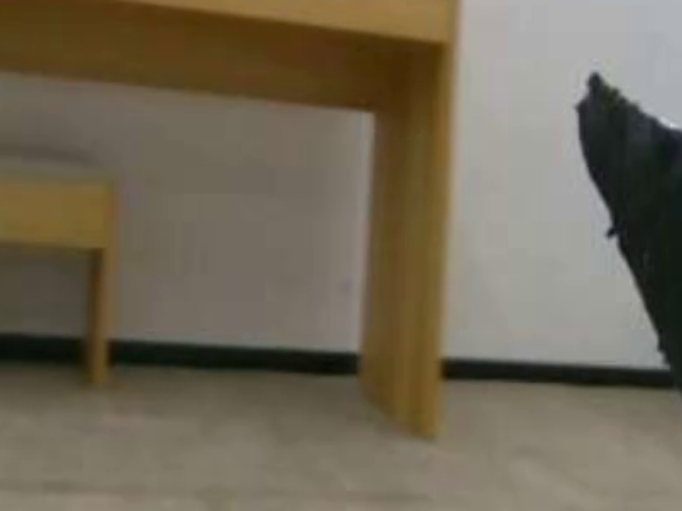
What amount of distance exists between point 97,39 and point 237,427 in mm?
770

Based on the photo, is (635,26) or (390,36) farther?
(635,26)

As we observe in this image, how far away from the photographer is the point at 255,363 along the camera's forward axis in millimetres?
2275

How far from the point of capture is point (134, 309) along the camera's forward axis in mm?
2162

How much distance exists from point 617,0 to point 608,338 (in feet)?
2.46

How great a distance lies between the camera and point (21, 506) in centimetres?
132.8

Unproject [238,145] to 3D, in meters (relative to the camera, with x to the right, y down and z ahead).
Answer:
(-0.281, -0.226, 2.238)

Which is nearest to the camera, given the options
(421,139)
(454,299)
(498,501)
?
(498,501)

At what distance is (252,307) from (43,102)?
2.310 feet

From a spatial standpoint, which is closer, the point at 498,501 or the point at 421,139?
the point at 498,501

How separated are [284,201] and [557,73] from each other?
2.851 feet

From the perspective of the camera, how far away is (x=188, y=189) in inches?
86.48

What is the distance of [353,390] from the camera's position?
2231 mm

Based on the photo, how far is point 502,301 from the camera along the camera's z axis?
2.51 meters

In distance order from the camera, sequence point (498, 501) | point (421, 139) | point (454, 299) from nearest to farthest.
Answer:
point (498, 501) → point (421, 139) → point (454, 299)

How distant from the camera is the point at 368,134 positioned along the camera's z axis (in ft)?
7.75

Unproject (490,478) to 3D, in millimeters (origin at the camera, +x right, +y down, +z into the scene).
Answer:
(288, 330, 1793)

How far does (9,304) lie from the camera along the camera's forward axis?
6.623 feet

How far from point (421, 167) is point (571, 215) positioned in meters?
0.74

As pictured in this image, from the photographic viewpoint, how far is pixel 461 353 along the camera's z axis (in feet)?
8.11

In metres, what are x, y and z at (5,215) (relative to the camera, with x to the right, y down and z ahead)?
(-0.762, -0.064, 1.788)

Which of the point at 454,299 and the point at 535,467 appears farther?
the point at 454,299

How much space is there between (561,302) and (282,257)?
0.84 metres
